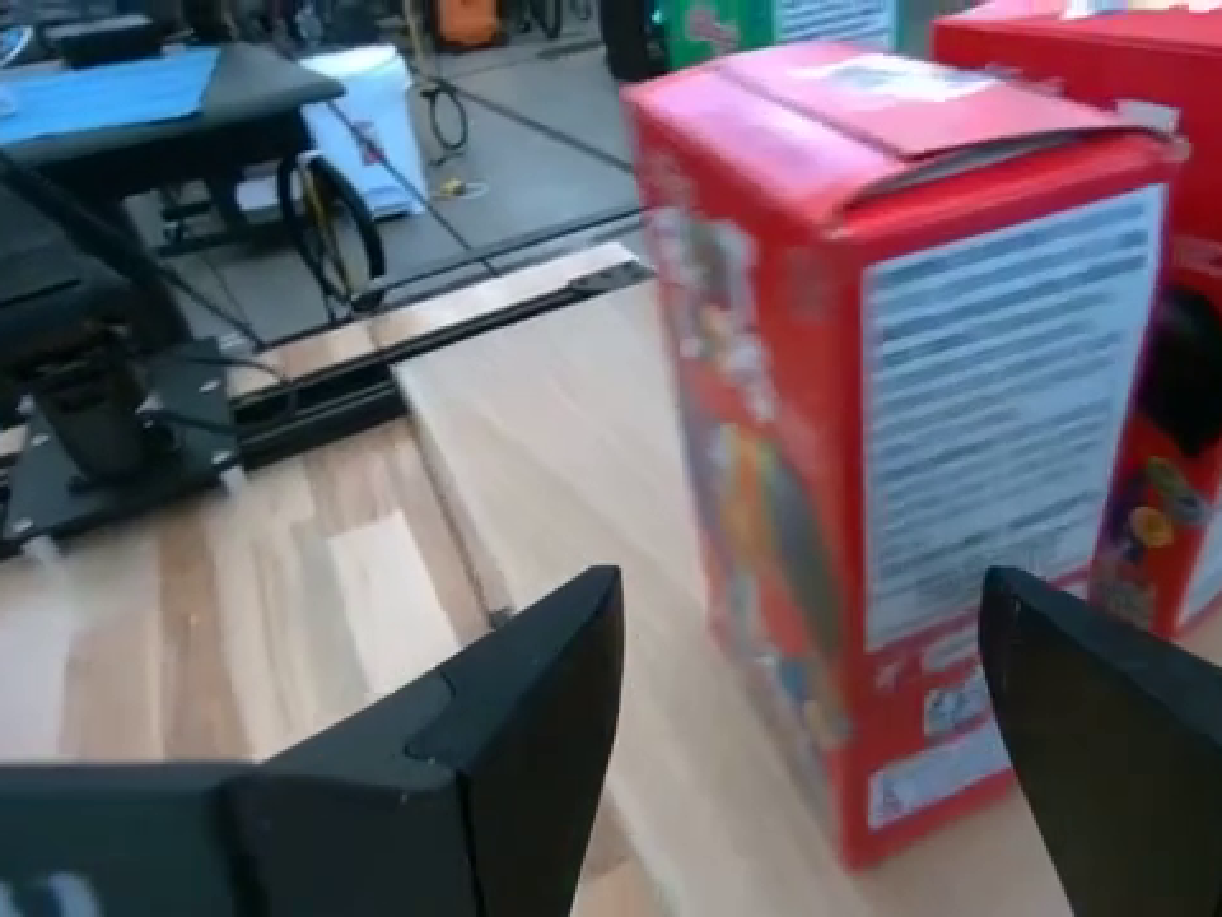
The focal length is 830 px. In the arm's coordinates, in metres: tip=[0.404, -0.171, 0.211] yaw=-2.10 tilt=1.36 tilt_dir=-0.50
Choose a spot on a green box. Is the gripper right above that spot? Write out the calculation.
Green box: at (696, 36)
Where the gripper would land: (806, 604)
Gap right in the picture ≈ -0.016 m
Gap up in the picture ≈ 0.202 m
Picture right, in the arm's axes = (cos(yaw), sin(yaw)) = (cos(-2.10), sin(-2.10)) = (-0.505, -0.863)
Picture up, in the arm's axes = (-sin(yaw), cos(yaw)) = (0.863, -0.505)
Move = gap right * picture right + gap up * picture up = -0.016 * (-0.505, -0.863) + 0.202 * (0.863, -0.505) = (0.182, -0.088) m
New position = tip + move = (0.404, -0.171) + (0.182, -0.088) = (0.586, -0.259) m
Distance to move = sqrt(0.182^2 + (-0.088)^2) = 0.202 m
Lined up (within 0.02 m)? 0.202 >= 0.02, so no
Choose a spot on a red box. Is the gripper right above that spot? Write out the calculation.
Red box: at (905, 212)
Where the gripper would land: (806, 604)
Gap right in the picture ≈ 0.013 m
Gap up in the picture ≈ 0.001 m
Picture right, in the arm's axes = (cos(yaw), sin(yaw)) = (cos(-2.10), sin(-2.10)) = (-0.505, -0.863)
Picture up, in the arm's axes = (-sin(yaw), cos(yaw)) = (0.863, -0.505)
Move = gap right * picture right + gap up * picture up = 0.013 * (-0.505, -0.863) + 0.001 * (0.863, -0.505) = (-0.006, -0.012) m
New position = tip + move = (0.404, -0.171) + (-0.006, -0.012) = (0.398, -0.183) m
Distance to move = sqrt((-0.006)^2 + (-0.012)^2) = 0.013 m
Lined up (within 0.02 m)? 0.013 < 0.02, so yes
